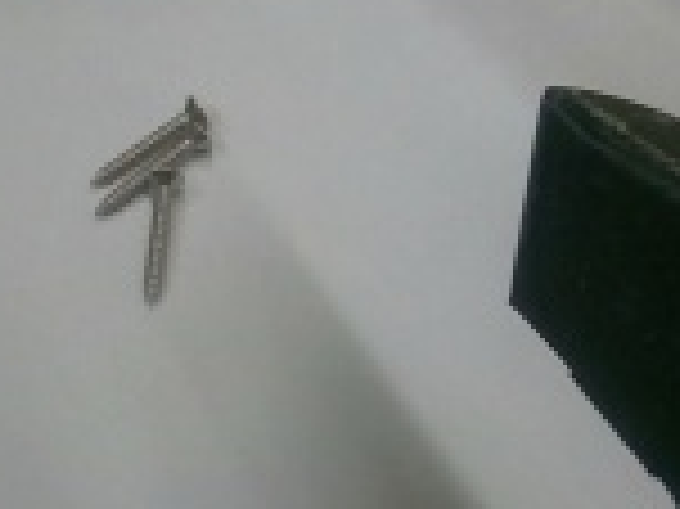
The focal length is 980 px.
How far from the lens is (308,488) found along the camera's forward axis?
5.66 inches

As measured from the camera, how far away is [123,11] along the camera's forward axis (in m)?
0.20

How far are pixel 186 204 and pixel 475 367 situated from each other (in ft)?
0.18

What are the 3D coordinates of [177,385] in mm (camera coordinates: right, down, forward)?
(-26, 20, 153)

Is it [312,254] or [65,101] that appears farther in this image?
[65,101]

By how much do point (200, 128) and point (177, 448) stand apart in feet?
0.20

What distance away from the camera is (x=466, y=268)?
0.534 ft

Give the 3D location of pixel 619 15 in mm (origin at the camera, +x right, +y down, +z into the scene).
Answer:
(50, -44, 191)

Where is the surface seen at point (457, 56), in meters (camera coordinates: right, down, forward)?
(0.021, -0.037, 0.188)

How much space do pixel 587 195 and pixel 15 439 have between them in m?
0.10

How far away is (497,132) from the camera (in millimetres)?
178

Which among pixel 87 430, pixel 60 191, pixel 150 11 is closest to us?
pixel 87 430

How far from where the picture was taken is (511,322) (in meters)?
0.16

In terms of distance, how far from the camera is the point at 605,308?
9.6 centimetres

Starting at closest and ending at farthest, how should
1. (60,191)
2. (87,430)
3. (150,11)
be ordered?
1. (87,430)
2. (60,191)
3. (150,11)

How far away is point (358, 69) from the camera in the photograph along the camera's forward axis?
0.616ft

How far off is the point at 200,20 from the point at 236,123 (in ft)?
0.10

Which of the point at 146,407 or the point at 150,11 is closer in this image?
the point at 146,407

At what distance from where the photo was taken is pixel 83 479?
0.14 m

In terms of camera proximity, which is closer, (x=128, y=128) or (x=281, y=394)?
(x=281, y=394)

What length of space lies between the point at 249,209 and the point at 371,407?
4.2 centimetres

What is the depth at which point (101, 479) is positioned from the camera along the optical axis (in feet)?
0.48
